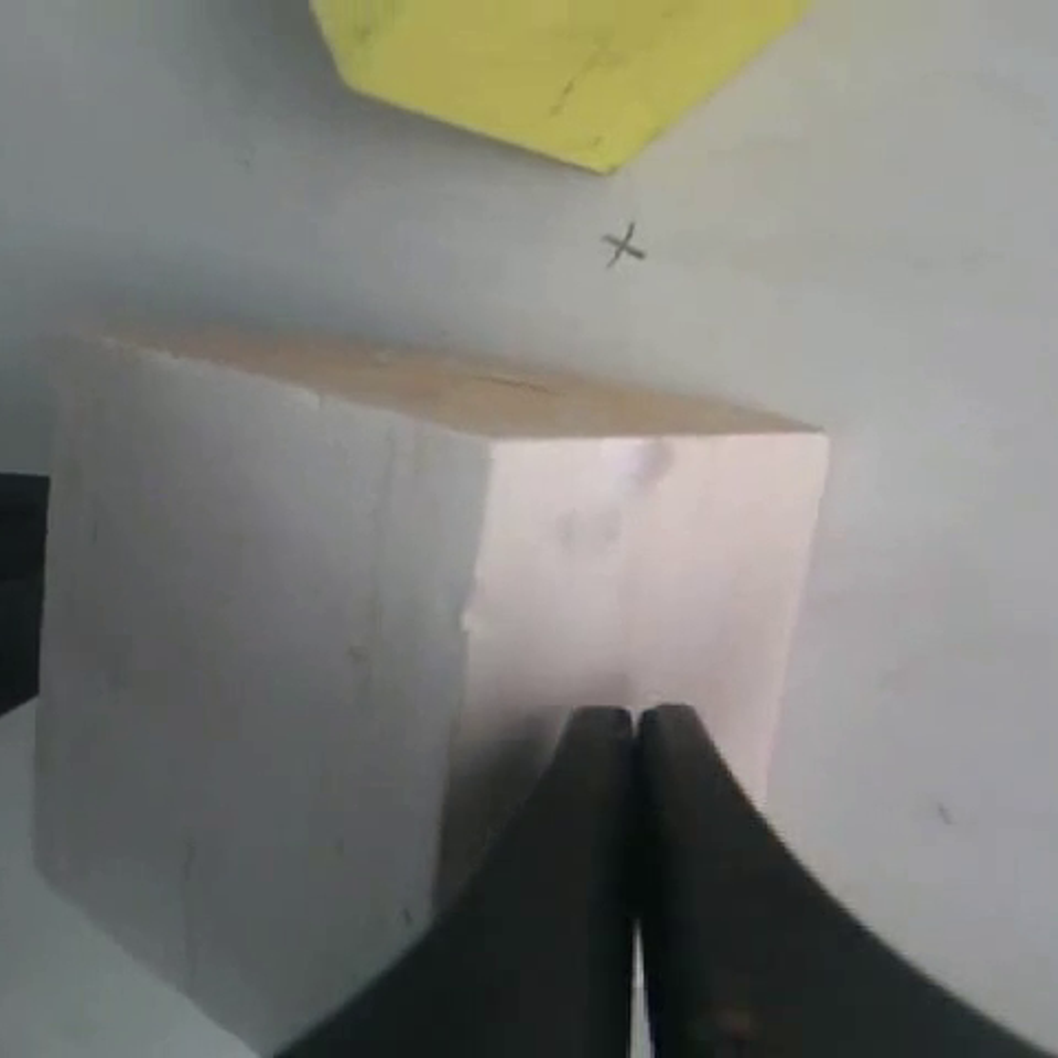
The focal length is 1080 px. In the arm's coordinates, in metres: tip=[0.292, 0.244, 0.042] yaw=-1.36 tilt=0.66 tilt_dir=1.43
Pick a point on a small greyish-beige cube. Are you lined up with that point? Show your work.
Small greyish-beige cube: pixel (349, 571)
Going straight down, the gripper lands at: (858, 660)
Error right in the image ≈ -0.029 m
Error up in the image ≈ 0.024 m
Image right, in the arm's axes = (cos(yaw), sin(yaw)) = (cos(-1.36), sin(-1.36)) = (0.209, -0.978)
Image up, in the arm's axes = (-sin(yaw), cos(yaw)) = (0.978, 0.209)
Move = error right × image right + error up × image up = -0.029 × (0.209, -0.978) + 0.024 × (0.978, 0.209) = (0.017, 0.033) m
New position = tip + move = (0.292, 0.244) + (0.017, 0.033) = (0.309, 0.277) m
Length of the move = √(0.017² + 0.033²) = 0.037 m
Lined up (within 0.02 m)? 0.037 ≥ 0.02, so no
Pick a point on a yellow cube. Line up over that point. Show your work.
Yellow cube: pixel (574, 82)
Going straight down, the gripper lands at: (858, 660)
Error right in the image ≈ -0.038 m
Error up in the image ≈ 0.086 m
Image right, in the arm's axes = (cos(yaw), sin(yaw)) = (cos(-1.36), sin(-1.36)) = (0.209, -0.978)
Image up, in the arm's axes = (-sin(yaw), cos(yaw)) = (0.978, 0.209)
Move = error right × image right + error up × image up = -0.038 × (0.209, -0.978) + 0.086 × (0.978, 0.209) = (0.076, 0.055) m
New position = tip + move = (0.292, 0.244) + (0.076, 0.055) = (0.368, 0.299) m
Length of the move = √(0.076² + 0.055²) = 0.094 m
Lined up already (within 0.02 m)? 0.094 ≥ 0.02, so no
